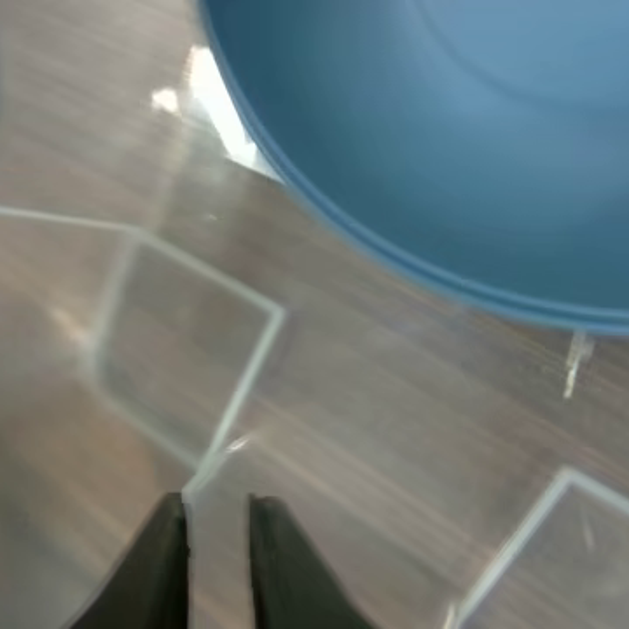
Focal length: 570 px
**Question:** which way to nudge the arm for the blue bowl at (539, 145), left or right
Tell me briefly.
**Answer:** Pretty sure it's right.

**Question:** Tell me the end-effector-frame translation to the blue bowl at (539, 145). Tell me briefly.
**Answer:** It's 91 mm right, 47 mm up and 102 mm forward.

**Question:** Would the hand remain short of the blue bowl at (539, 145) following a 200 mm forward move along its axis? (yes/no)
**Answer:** no

